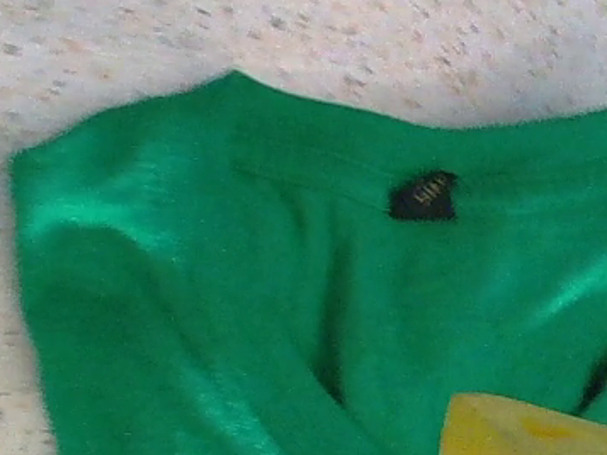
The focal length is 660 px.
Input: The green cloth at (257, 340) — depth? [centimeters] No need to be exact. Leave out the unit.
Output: 16
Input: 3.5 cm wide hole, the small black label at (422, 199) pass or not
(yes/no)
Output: yes
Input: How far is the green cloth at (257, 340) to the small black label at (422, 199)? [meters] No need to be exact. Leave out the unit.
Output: 0.06
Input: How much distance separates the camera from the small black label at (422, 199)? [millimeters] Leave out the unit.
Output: 179
